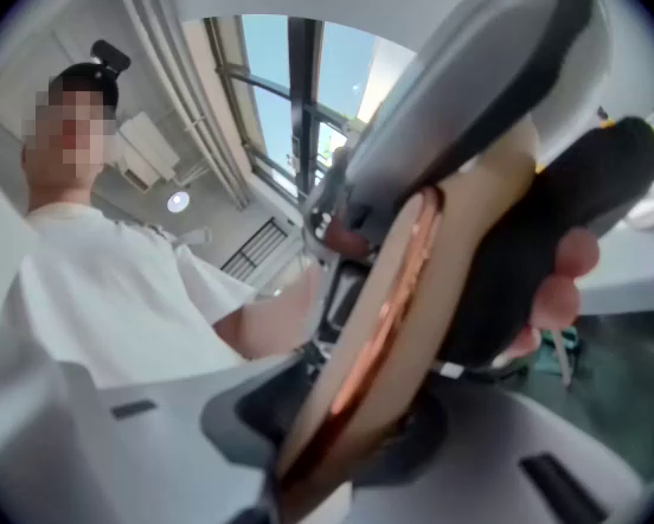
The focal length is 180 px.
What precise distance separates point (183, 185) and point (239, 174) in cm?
147.0

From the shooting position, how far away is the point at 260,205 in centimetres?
521.3

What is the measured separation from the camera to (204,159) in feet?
11.43

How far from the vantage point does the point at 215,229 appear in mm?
4955

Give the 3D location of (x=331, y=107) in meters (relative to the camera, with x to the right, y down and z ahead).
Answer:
(0.047, -1.527, 1.458)

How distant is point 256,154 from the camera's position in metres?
3.40

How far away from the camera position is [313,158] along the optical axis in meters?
2.21

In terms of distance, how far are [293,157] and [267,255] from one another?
3.29m

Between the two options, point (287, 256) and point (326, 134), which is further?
point (287, 256)

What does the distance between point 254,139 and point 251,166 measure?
0.91 metres

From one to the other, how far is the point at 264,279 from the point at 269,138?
3610 millimetres

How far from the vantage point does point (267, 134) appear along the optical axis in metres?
2.84

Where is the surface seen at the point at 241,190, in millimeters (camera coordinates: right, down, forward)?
(-2446, -2071, 4646)

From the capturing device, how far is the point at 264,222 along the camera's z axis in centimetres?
518.9

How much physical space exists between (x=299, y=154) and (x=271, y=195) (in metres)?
2.13

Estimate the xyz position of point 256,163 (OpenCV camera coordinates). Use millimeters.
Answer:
(-1674, -2384, 3824)

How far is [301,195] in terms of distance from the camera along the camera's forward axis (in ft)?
10.71

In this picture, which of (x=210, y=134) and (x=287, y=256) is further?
(x=287, y=256)

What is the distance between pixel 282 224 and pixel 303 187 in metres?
2.27

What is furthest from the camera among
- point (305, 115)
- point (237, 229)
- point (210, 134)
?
point (237, 229)

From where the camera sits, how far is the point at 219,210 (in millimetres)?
5010

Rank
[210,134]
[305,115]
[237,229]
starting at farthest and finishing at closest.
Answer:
[237,229] → [210,134] → [305,115]

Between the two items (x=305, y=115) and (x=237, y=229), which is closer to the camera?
(x=305, y=115)
